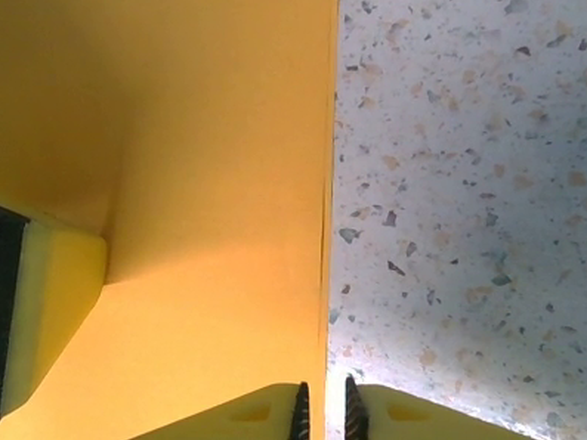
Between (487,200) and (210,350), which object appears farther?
(210,350)

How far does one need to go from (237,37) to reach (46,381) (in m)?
0.11

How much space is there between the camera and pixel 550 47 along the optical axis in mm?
99

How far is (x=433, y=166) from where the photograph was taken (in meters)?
0.11

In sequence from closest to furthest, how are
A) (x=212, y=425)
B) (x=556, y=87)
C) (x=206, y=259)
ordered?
(x=212, y=425) < (x=556, y=87) < (x=206, y=259)

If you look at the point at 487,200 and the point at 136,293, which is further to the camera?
the point at 136,293

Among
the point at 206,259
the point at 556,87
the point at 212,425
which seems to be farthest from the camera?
the point at 206,259

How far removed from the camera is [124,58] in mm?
140

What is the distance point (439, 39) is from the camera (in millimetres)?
108

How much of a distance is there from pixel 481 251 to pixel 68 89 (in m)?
0.11

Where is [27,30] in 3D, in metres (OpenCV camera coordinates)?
(-0.071, -0.051, 0.155)

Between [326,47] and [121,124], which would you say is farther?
[121,124]

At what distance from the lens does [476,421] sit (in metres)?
0.07

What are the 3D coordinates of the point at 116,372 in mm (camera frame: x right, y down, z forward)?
(-45, 39, 151)

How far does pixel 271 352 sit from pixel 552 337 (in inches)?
2.35

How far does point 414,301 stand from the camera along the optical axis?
0.12m

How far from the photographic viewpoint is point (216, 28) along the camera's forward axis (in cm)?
12.8

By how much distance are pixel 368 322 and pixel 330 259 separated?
0.02m

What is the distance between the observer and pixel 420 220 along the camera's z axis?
0.11 meters

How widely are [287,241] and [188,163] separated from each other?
1.18 inches

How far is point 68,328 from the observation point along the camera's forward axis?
0.393 ft

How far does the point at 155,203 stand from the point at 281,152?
35mm

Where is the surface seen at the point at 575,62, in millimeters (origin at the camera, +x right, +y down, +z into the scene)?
(49, -27, 98)
